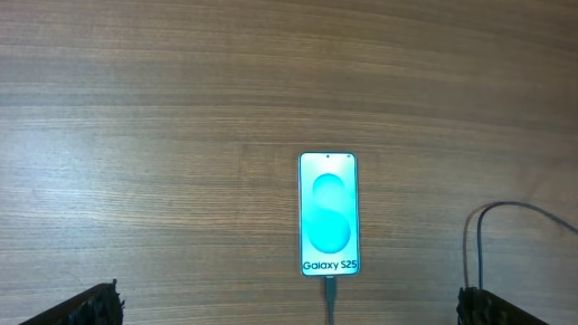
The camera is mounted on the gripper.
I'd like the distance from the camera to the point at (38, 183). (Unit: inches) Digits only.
15.6

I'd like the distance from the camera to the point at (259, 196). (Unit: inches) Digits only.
16.8

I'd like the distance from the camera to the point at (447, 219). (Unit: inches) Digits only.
17.9

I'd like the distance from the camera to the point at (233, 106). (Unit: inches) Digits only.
17.3

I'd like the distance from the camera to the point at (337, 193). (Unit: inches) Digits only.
17.0

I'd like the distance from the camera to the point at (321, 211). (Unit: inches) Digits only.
16.8

